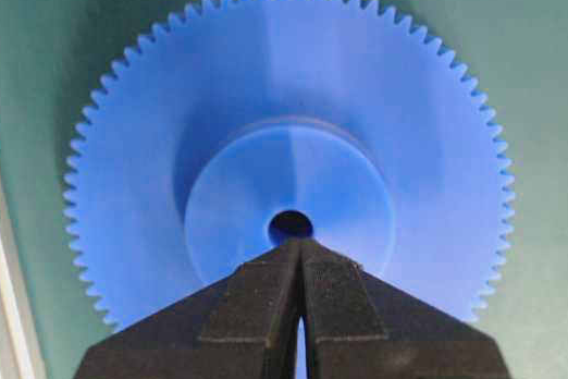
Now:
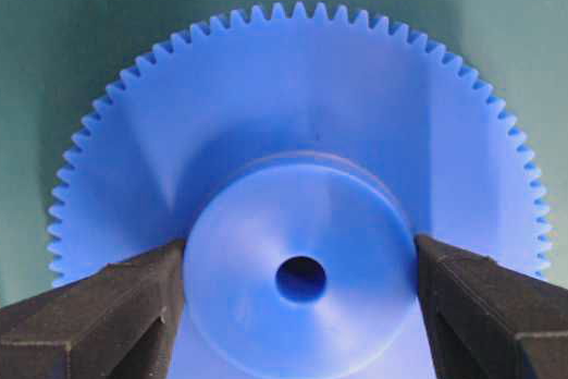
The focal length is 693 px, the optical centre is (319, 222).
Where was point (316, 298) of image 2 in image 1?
hidden
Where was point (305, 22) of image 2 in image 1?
out of view
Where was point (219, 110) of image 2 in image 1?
[214, 75]
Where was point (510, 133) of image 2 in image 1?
[474, 87]
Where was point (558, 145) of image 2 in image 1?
[519, 102]
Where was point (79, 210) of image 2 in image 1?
[92, 171]
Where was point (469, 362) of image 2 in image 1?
on the gripper
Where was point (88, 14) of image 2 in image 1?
out of view
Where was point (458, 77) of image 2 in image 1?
[424, 38]
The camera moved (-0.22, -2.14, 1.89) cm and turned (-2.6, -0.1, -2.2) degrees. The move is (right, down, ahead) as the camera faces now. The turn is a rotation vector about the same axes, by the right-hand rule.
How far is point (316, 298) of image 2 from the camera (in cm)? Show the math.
Same point in image 1: hidden, so can't triangulate
Depth ≈ 16.3 cm
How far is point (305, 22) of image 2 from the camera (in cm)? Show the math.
Same point in image 1: out of view, so can't triangulate
Depth ≈ 15.4 cm
